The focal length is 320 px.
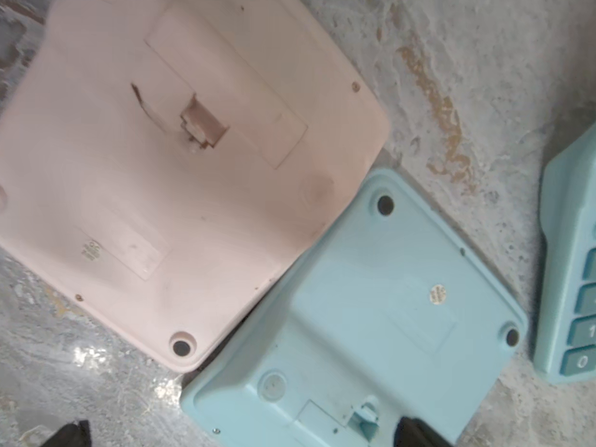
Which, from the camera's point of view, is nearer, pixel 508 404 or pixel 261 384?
pixel 261 384

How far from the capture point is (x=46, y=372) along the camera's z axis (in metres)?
0.128

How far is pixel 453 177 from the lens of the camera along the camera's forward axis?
0.168 metres

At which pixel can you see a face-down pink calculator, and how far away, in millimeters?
(174,154), 103 millimeters

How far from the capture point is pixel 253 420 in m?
0.130

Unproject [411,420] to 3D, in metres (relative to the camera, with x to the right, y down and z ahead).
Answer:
(0.031, 0.052, 0.094)

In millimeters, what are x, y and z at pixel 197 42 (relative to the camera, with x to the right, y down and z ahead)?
(-33, -54, 103)

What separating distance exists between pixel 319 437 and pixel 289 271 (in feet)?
0.218

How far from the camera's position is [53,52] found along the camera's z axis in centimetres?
9.2

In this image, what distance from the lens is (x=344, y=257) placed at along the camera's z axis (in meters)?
0.140

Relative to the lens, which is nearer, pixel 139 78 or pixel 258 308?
pixel 139 78

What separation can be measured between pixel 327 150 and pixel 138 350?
0.387 ft

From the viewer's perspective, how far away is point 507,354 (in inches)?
6.78

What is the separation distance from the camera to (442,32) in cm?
15.6

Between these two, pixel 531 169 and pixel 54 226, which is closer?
pixel 54 226

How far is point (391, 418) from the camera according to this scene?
0.147m

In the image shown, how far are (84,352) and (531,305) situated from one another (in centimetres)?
22.7
